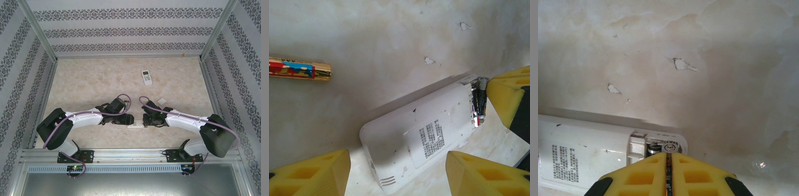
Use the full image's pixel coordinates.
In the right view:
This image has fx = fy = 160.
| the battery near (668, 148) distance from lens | 10 centimeters |
